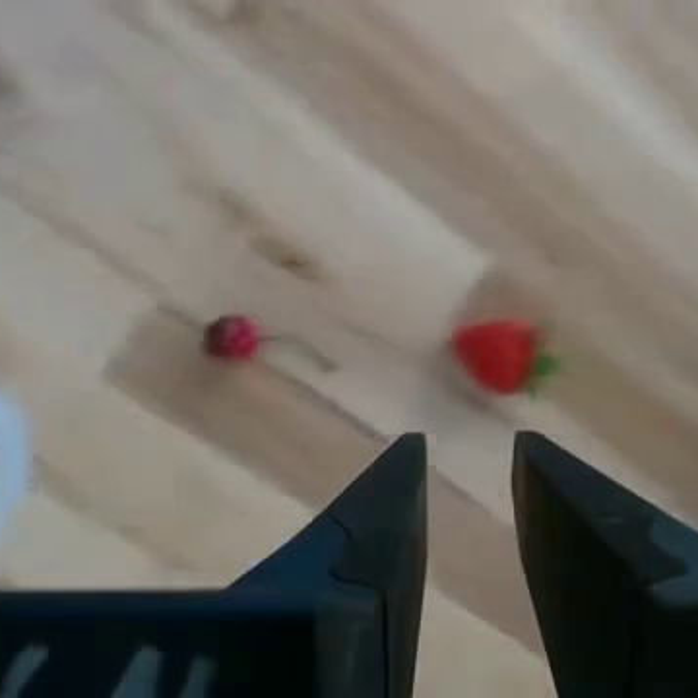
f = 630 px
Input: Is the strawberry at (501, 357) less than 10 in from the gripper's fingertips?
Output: Yes.
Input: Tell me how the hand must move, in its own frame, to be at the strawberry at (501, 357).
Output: Right: 0.9 in, down: 1.5 in, forward: 5.8 in.
